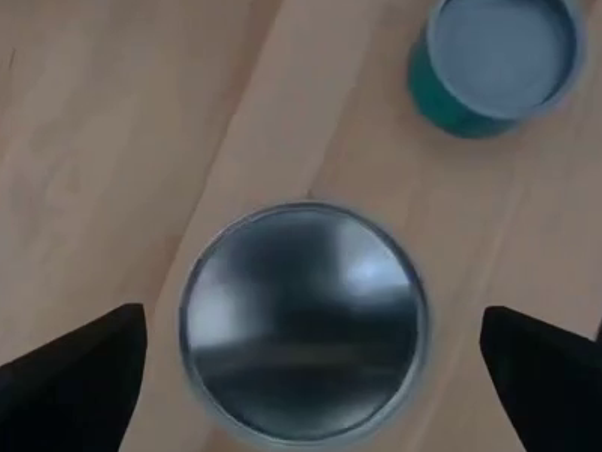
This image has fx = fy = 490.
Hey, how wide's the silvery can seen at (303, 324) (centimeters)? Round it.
7 centimeters.
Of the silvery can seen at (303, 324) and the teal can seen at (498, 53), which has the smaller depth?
The silvery can.
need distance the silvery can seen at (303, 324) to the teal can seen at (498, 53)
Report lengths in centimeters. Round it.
16 centimeters.
